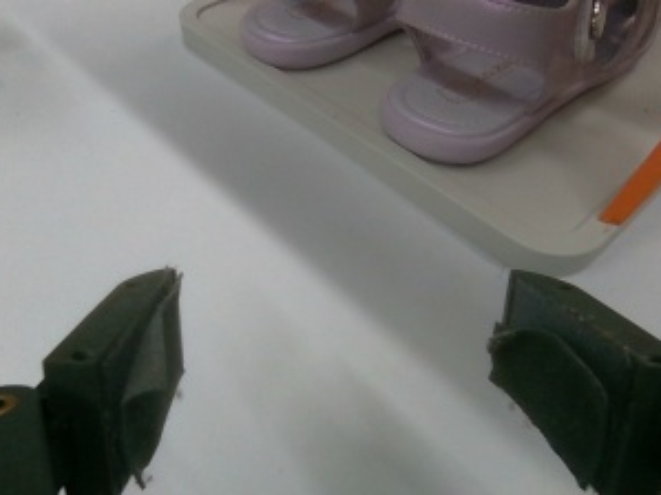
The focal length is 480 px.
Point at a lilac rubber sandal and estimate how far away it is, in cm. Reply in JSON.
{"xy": [301, 34], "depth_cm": 22.3}
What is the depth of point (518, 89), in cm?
19.1
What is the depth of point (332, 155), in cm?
20.7
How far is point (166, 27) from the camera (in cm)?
27.6
